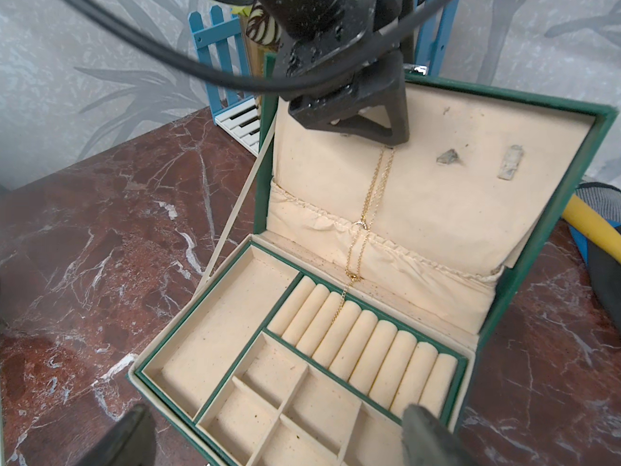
Query: Where along the depth axis is the cream-lined box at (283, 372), counting from the camera in cm?
Result: Around 26.7 cm
Query: Sideways distance, fingertips to the cream-lined box in cm?
Result: Right by 0.3 cm
